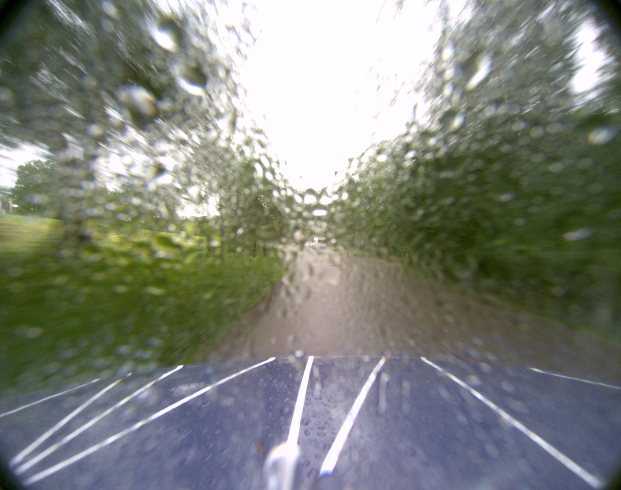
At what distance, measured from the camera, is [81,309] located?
9.98 feet

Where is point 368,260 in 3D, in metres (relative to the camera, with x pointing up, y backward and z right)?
(-1.26, -20.82, 5.40)

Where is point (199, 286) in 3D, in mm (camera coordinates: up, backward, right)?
(-1031, -5843, -3008)

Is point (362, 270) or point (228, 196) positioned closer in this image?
point (362, 270)

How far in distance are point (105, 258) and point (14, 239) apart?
10303mm

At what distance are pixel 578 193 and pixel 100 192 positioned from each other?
9.58m

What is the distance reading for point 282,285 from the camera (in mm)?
9955

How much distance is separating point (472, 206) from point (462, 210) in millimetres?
208

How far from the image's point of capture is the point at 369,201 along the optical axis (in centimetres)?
2264

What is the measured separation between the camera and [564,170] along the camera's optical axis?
394 cm

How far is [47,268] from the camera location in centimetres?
555

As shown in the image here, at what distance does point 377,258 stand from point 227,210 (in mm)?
15880

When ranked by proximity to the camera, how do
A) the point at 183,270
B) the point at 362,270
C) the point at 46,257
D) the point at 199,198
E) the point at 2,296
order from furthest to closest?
the point at 362,270 > the point at 199,198 > the point at 183,270 > the point at 46,257 > the point at 2,296

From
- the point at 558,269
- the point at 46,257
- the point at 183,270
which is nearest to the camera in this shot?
the point at 558,269

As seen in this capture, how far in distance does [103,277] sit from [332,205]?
87.4ft

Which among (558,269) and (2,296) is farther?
(2,296)

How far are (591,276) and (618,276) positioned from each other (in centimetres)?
36

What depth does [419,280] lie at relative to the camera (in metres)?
9.13

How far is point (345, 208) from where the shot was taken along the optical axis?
86.4 ft

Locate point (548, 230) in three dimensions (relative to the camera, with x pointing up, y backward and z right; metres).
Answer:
(0.29, -3.71, 4.03)

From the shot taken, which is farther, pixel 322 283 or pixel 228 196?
pixel 228 196

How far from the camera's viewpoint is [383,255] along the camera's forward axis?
78.0ft

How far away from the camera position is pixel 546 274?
3.59m
